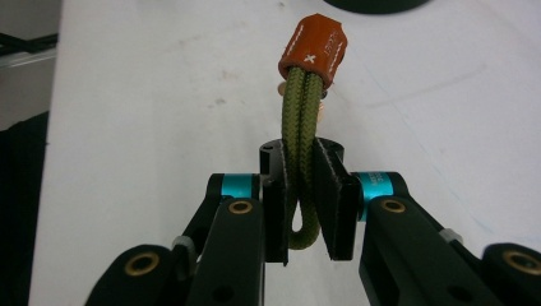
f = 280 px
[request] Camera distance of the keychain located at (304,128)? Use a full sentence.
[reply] The depth of the keychain located at (304,128) is 92 millimetres.
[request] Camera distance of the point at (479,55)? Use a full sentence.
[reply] The depth of the point at (479,55) is 248 millimetres.
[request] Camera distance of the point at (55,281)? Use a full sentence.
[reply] The depth of the point at (55,281) is 193 millimetres.
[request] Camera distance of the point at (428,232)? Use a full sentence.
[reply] The depth of the point at (428,232) is 60 millimetres.
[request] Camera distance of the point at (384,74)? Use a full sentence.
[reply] The depth of the point at (384,74) is 249 millimetres.
